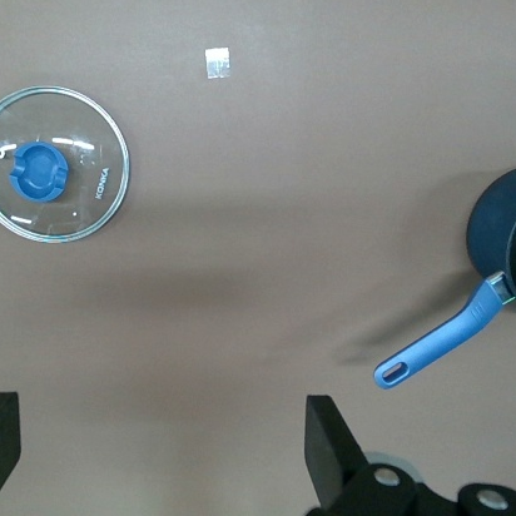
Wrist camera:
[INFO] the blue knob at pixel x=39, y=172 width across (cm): 5
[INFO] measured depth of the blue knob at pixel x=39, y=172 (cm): 50
